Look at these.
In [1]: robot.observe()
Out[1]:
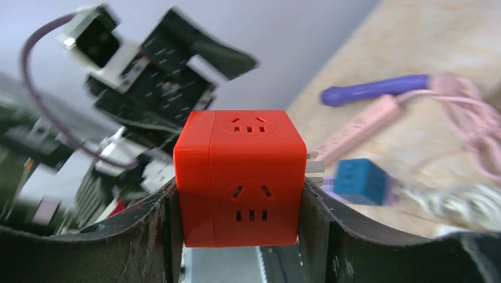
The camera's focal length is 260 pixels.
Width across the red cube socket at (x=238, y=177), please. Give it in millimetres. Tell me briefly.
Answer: It measures about 57 mm.
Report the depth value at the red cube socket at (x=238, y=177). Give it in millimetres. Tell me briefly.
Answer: I'd estimate 112 mm.
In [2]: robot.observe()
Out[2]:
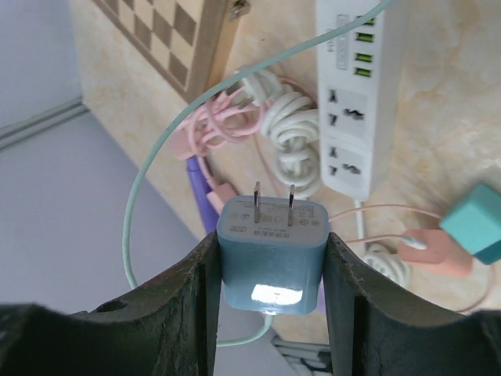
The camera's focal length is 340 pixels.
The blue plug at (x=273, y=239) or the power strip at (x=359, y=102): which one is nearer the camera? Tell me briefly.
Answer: The blue plug is closer to the camera.
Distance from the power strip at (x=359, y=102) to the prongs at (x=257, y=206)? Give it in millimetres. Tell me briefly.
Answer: I'd say 138 mm.
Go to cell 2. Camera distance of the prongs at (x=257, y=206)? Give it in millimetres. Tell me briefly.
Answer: About 131 mm from the camera.
